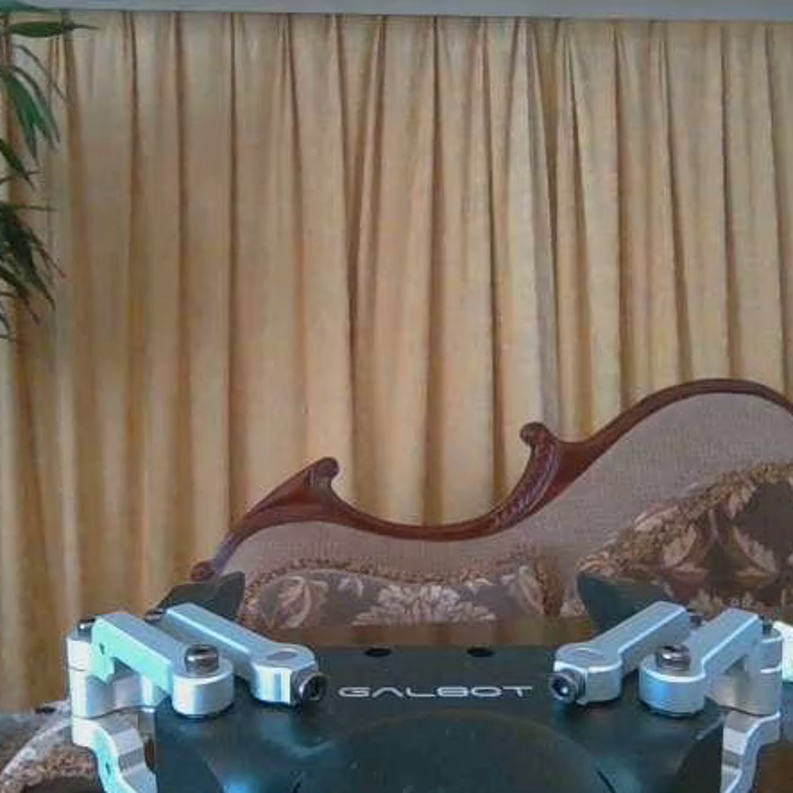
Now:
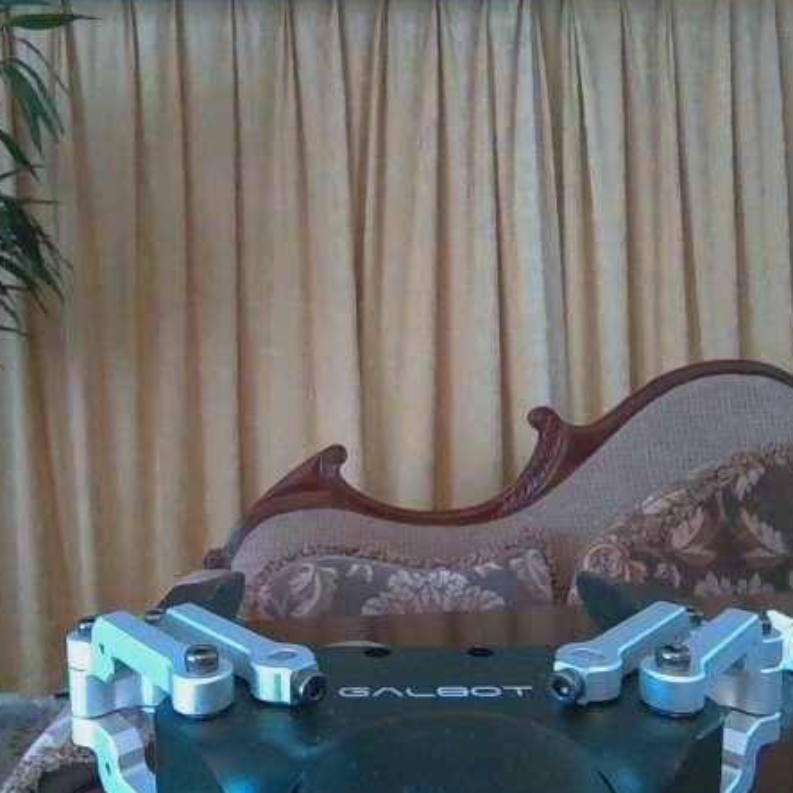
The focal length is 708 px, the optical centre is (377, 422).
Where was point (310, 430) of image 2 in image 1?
[302, 443]
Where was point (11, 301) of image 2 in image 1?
[2, 307]
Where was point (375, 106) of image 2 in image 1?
[371, 122]
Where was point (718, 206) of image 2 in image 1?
[709, 228]
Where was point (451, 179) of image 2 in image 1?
[446, 196]
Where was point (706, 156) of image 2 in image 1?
[697, 178]
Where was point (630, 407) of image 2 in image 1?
[622, 424]
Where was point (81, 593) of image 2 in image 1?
[65, 606]
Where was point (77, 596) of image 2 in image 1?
[62, 610]
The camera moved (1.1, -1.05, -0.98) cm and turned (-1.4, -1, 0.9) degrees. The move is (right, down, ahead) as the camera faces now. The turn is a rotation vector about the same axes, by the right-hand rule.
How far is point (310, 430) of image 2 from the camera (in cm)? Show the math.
Match in image 1: (302, 443)
Lens distortion: small
Without the rotation = (302, 443) rotated by (1.4, 1, -0.9) degrees = (315, 427)
Disparity in x = 315 - 310 = 5 px, too small to triangulate
Depth by eye: about 239.4 cm
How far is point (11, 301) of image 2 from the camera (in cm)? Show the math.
Match in image 1: (2, 307)
Lens distortion: small
Without the rotation = (2, 307) rotated by (1.4, 1, -0.9) degrees = (14, 296)
Disparity in y = 296 - 301 = -5 px, too small to triangulate
Depth by eye: about 225.4 cm
